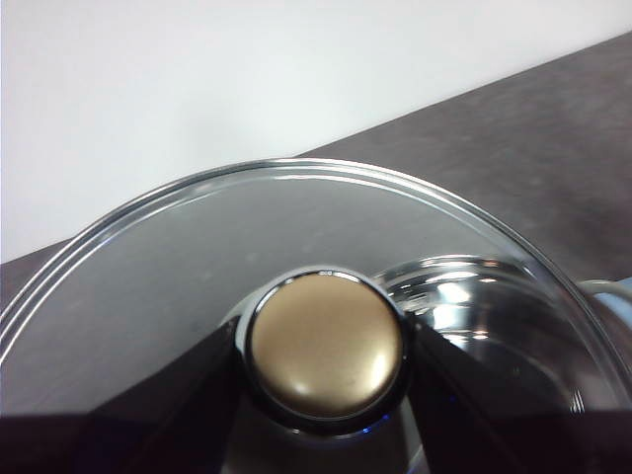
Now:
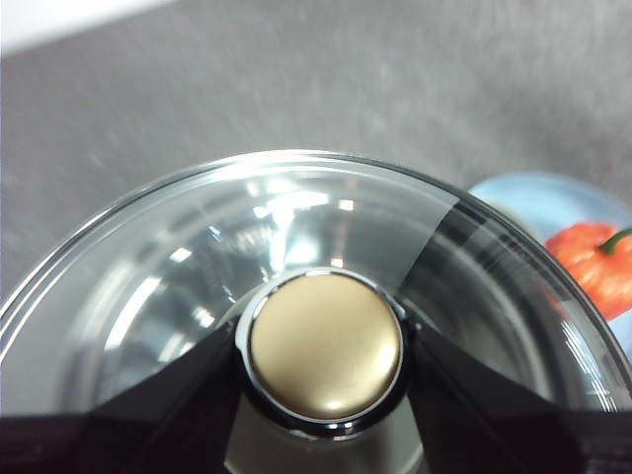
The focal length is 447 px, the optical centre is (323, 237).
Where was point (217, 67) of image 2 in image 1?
hidden
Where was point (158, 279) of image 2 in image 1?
hidden
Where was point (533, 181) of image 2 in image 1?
out of view
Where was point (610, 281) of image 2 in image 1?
out of view
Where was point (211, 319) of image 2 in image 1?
hidden
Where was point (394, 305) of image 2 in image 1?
moved
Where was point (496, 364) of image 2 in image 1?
[601, 383]
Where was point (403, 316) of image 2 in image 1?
on the gripper
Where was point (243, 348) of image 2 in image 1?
moved
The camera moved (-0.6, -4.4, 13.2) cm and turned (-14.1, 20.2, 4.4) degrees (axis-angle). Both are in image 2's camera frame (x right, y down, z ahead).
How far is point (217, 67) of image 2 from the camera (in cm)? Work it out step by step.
Same point in image 1: hidden, so can't triangulate
Depth by eye ≈ 52.5 cm
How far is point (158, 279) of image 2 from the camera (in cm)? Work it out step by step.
Same point in image 1: hidden, so can't triangulate
Depth by eye ≈ 18.5 cm
